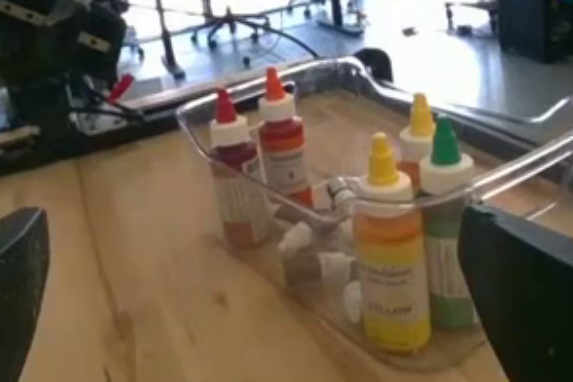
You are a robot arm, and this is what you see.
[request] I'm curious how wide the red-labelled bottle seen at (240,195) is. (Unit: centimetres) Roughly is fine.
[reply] Roughly 4 cm
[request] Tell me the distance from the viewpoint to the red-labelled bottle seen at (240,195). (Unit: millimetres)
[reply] Roughly 477 mm
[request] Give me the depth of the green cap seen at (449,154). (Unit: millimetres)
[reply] Roughly 334 mm
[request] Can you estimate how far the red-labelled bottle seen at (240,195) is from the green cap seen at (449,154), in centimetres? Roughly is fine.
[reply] Roughly 18 cm
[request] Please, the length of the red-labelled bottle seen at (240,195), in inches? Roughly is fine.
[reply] Roughly 5 in
